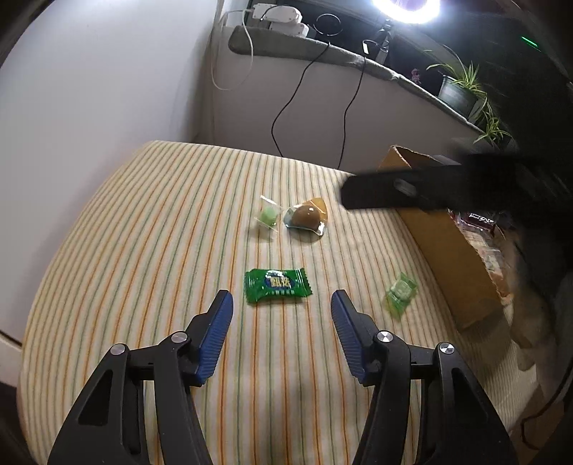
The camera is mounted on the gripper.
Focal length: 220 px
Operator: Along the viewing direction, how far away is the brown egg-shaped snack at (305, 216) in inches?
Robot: about 7.7 inches
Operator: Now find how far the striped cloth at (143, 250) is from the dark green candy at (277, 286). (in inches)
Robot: about 4.2 inches
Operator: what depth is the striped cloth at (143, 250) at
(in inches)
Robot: about 5.7 inches
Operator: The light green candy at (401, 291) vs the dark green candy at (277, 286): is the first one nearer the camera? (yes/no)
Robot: no
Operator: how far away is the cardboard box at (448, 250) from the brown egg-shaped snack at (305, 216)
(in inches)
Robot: about 6.2 inches
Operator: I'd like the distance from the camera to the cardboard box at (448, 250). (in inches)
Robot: about 7.3 inches
